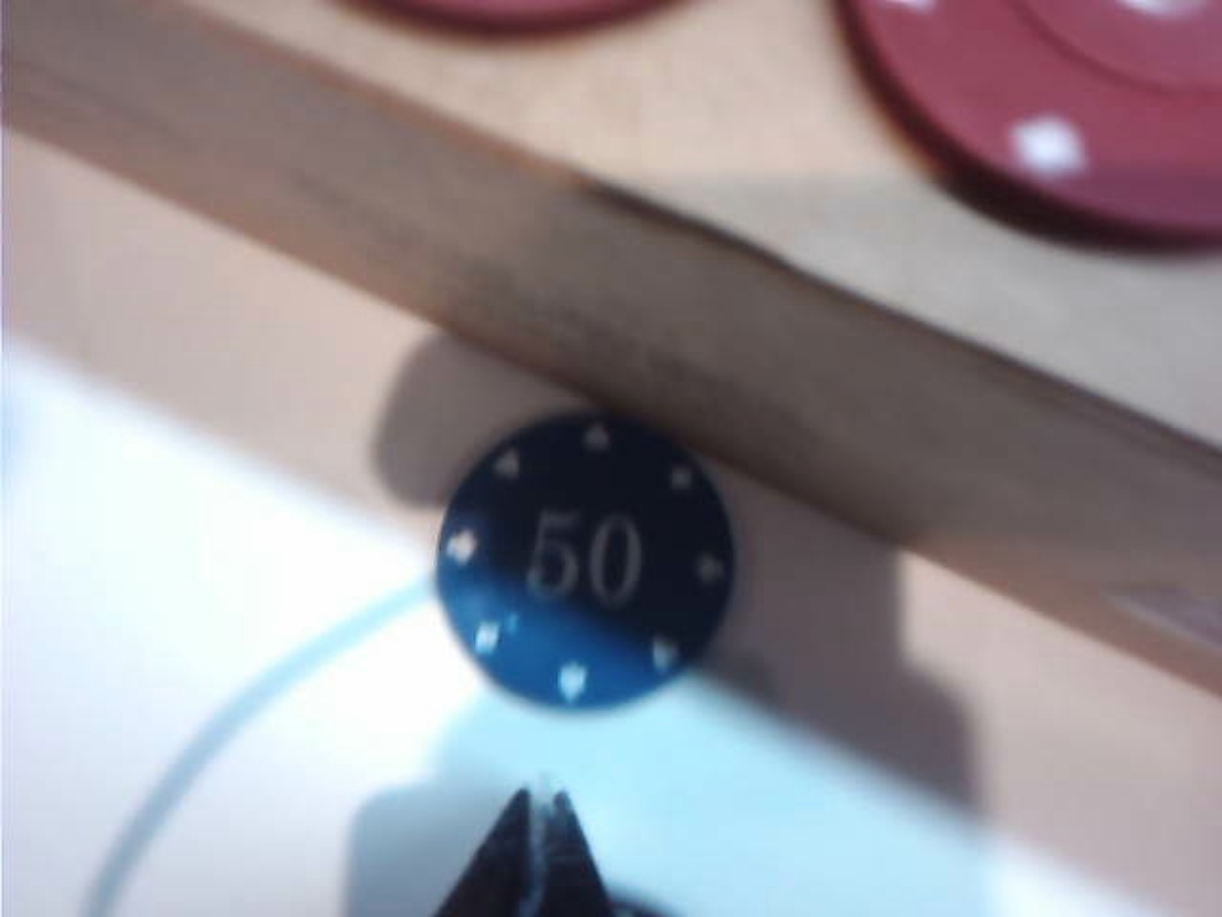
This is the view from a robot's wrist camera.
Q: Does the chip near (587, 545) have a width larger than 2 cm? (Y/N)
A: Y.
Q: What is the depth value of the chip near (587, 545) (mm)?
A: Approx. 115 mm.
